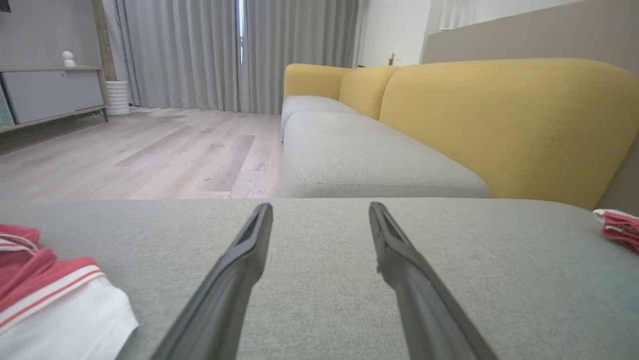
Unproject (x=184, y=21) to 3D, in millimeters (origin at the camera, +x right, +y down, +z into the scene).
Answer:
(-1665, -2089, 2923)

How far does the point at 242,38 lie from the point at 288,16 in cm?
65.2

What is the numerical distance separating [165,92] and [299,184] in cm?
352.8

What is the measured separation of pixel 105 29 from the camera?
2315mm

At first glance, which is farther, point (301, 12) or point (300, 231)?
point (301, 12)

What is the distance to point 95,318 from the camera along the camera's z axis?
170mm

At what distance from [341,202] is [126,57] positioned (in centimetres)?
392.4

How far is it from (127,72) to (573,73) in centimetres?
411.9

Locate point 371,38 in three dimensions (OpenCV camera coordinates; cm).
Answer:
(57.1, -166.6, 264.6)

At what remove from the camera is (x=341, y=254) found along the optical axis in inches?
10.61

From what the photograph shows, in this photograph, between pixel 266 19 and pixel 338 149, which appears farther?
pixel 266 19

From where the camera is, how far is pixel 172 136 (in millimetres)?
2026

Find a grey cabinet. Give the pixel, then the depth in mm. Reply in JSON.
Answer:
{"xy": [50, 93], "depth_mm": 1656}

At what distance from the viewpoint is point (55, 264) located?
205 mm

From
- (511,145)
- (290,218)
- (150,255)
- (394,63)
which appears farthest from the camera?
(394,63)

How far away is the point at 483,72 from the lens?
0.797 m

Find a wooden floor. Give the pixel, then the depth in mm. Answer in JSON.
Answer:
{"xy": [150, 155], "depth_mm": 1590}

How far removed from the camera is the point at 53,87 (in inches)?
65.98

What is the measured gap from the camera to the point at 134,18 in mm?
2816
